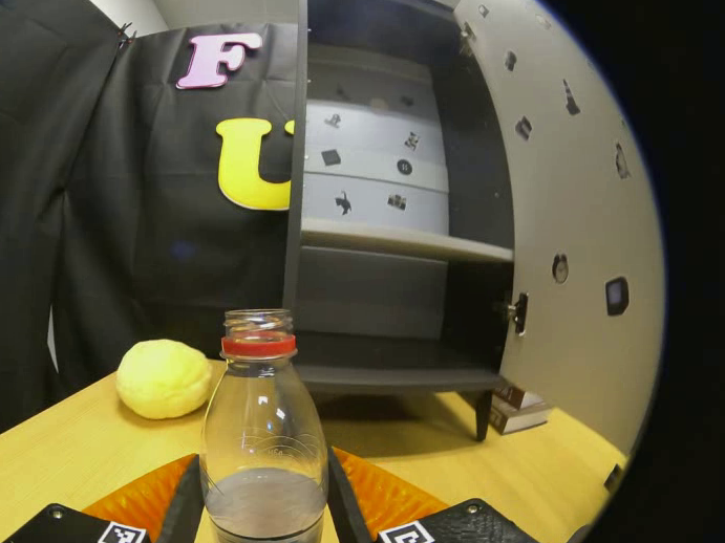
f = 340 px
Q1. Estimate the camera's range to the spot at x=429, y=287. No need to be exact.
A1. That's 75 centimeters.

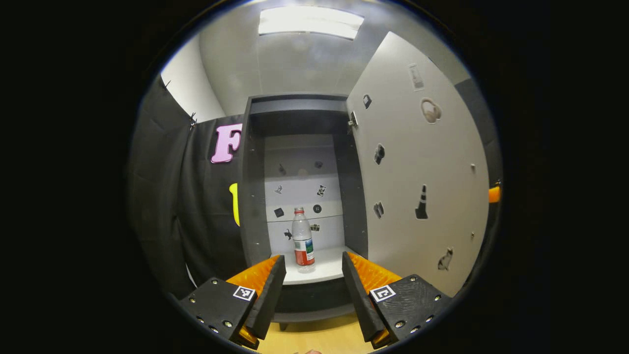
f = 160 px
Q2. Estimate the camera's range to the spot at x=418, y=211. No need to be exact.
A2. That's 22 centimeters.

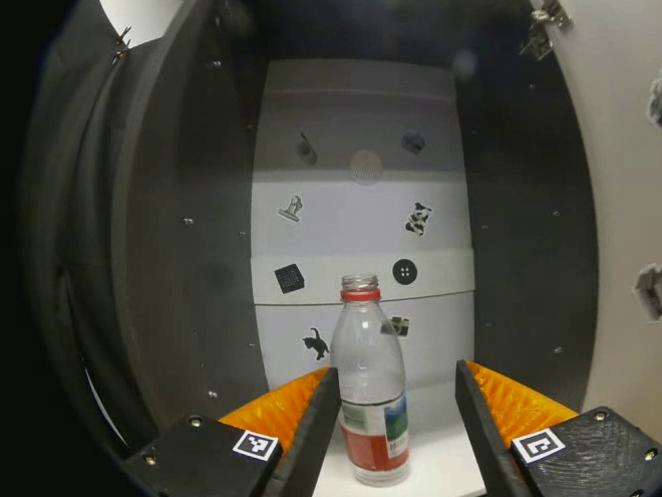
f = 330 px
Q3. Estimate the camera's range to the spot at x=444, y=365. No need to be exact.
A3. That's 46 centimeters.

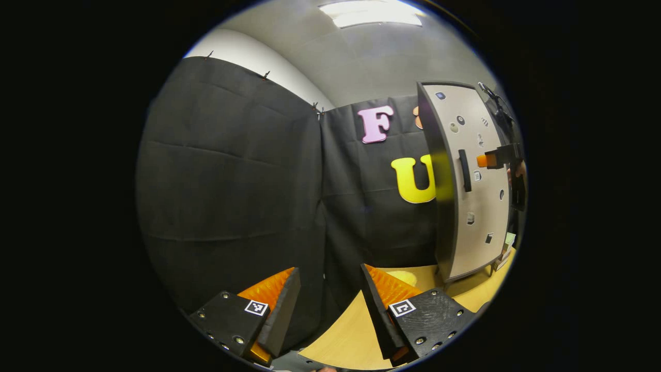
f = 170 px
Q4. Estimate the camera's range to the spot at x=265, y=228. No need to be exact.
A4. That's 111 centimeters.

